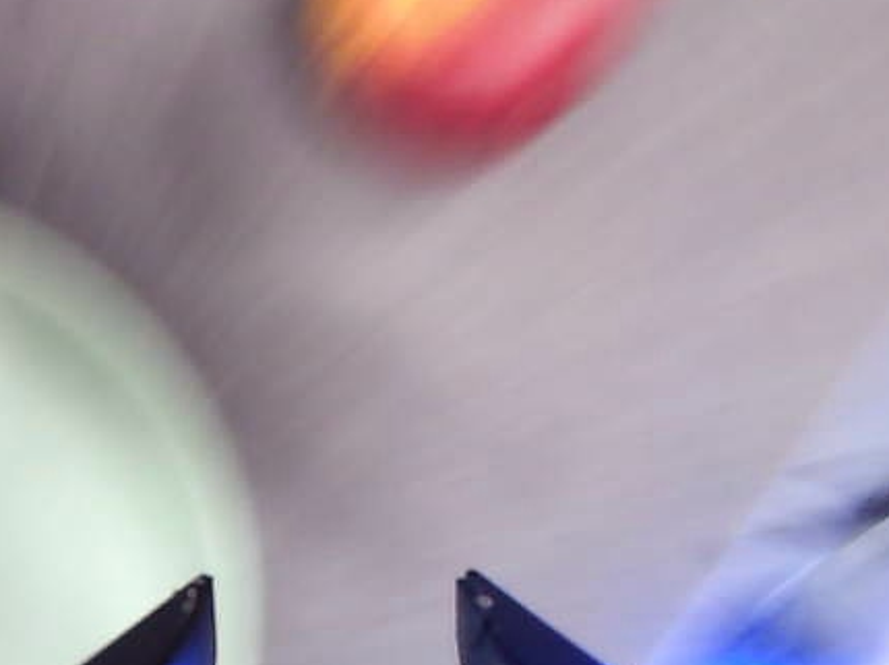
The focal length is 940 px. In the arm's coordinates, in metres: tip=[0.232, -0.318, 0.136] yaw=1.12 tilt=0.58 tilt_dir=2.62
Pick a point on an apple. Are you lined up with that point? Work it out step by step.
Apple: at (478, 25)
Going straight down, the gripper lands at: (320, 618)
Offset right in the picture ≈ 0.036 m
Offset up in the picture ≈ 0.132 m
Picture right, in the arm's axes = (cos(yaw), sin(yaw)) = (cos(1.12), sin(1.12)) = (0.436, 0.900)
Picture up, in the arm's axes = (-sin(yaw), cos(yaw)) = (-0.900, 0.436)
Move = offset right × picture right + offset up × picture up = 0.036 × (0.436, 0.900) + 0.132 × (-0.900, 0.436) = (-0.103, 0.090) m
New position = tip + move = (0.232, -0.318) + (-0.103, 0.090) = (0.129, -0.228) m
Length of the move = √((-0.103)² + 0.090²) = 0.137 m
Lined up (within 0.02 m)? 0.137 ≥ 0.02, so no
